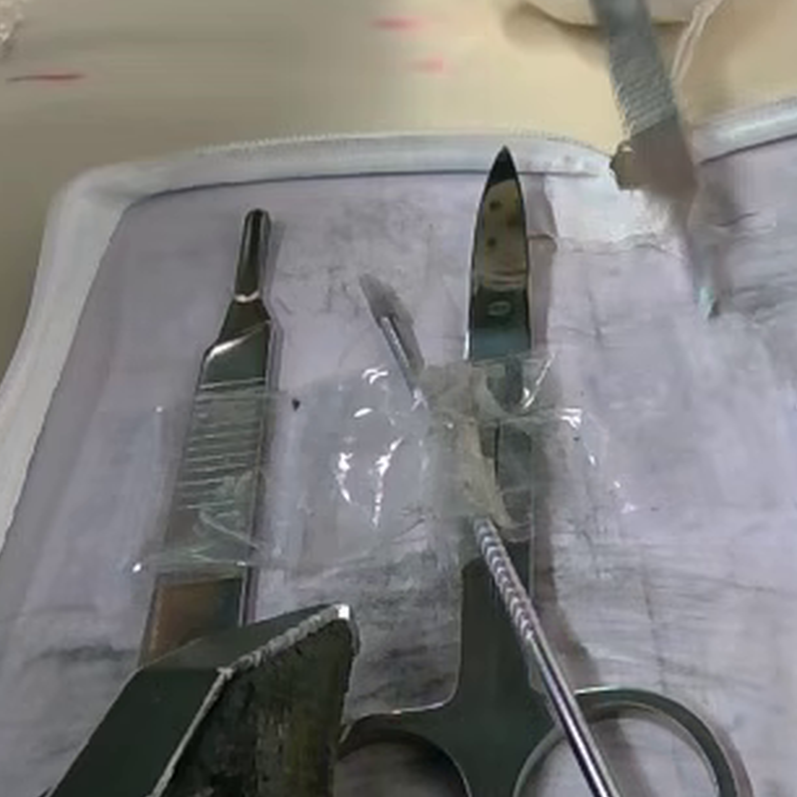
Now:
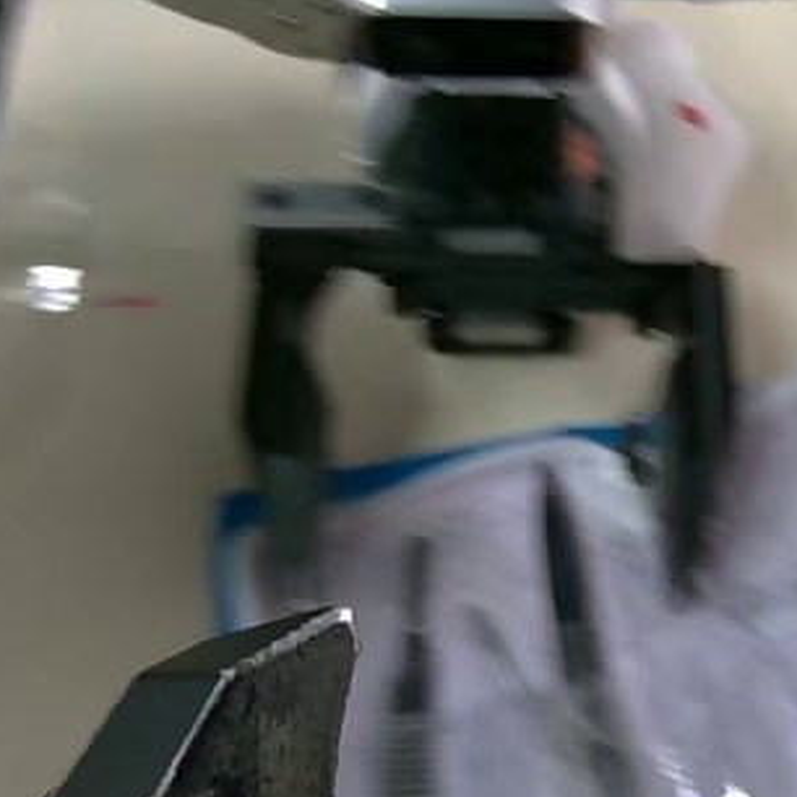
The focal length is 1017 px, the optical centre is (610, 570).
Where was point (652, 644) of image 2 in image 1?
[613, 339]
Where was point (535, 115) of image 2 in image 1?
out of view
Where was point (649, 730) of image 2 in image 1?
[583, 427]
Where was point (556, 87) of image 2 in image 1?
out of view
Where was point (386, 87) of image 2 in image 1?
out of view
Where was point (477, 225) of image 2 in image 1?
out of view
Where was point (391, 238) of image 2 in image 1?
out of view
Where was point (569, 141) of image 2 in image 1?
out of view
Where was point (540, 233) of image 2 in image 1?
out of view
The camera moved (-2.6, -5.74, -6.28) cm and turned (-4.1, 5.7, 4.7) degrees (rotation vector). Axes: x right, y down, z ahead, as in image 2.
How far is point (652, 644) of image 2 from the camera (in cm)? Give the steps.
In image 1: (613, 339)
Lens distortion: small
With the camera's turn undone = (613, 339) rotated by (4.1, -5.7, -4.7) degrees = (488, 264)
Disparity in y = 264 - 644 = -380 px
Pixels from centre = 264 - 570 = -306 px
Depth = (focal length * move down - pixels from centre * move ahead) / disparity = (1017 * (-5.74) - (-306) * (-6.28)) / (-380) = (-5837.58 - 1921.68) / (-380) = -7759.26 / (-380) = 20.4 cm
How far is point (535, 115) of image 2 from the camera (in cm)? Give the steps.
In image 1: out of view, so can't triangulate
Depth by eye ~ 20.4 cm
